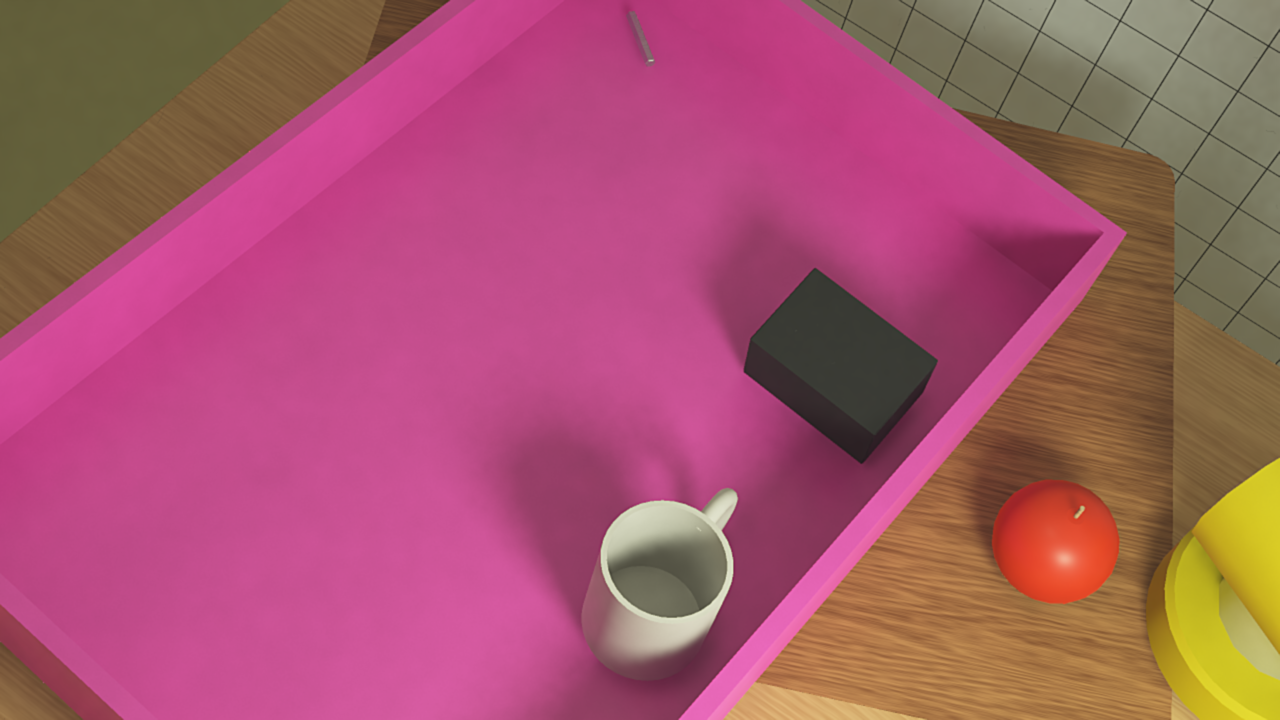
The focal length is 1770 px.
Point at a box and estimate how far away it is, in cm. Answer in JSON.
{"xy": [838, 365], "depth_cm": 100.8}
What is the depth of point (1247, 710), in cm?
95.8
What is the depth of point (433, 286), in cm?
105.5
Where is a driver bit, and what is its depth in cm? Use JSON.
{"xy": [640, 38], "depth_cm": 117.3}
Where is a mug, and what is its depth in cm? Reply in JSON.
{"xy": [660, 581], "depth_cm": 97.4}
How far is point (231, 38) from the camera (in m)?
2.198
